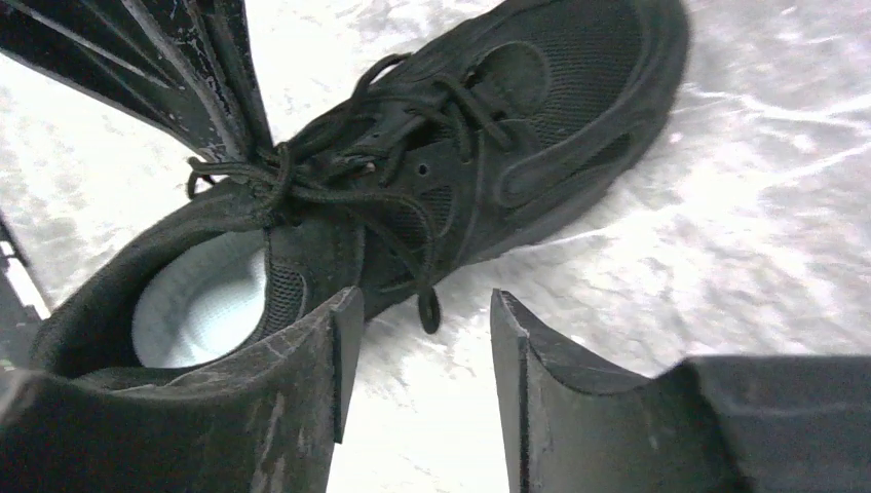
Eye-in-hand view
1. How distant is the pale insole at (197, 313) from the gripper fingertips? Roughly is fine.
around 12 cm
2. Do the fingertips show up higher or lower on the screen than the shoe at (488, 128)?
lower
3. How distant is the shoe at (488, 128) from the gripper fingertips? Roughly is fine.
around 6 cm
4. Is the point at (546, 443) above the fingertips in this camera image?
no
